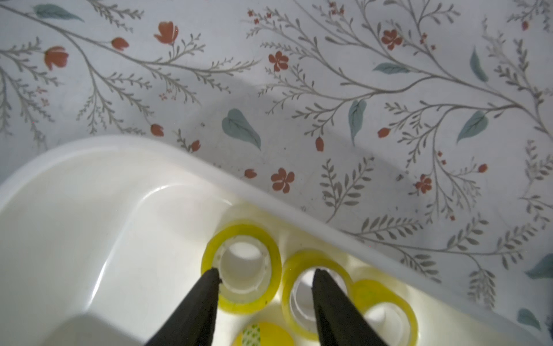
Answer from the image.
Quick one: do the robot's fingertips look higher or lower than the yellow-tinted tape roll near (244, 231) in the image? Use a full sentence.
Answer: In the image, the robot's fingertips appear lower than the yellow-tinted tape roll near (244, 231).
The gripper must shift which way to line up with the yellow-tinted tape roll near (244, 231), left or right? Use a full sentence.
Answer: Measured against the claw, the yellow-tinted tape roll near (244, 231) lies left.
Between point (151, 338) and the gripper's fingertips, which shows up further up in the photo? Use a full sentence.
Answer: In the photo, the gripper's fingertips appear further up.
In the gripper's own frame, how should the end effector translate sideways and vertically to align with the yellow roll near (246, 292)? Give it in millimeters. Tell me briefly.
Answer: Go 14 millimeters left and 26 millimeters down.
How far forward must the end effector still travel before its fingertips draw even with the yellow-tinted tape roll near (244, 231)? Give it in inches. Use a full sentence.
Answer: The gripper's remaining advance to be level with the yellow-tinted tape roll near (244, 231) is 1.1 inches.
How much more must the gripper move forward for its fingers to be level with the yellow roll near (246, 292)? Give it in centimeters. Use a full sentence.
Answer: Along the tool axis, the yellow roll near (246, 292) sits beyond the tool tip by 1.1 centimeters.
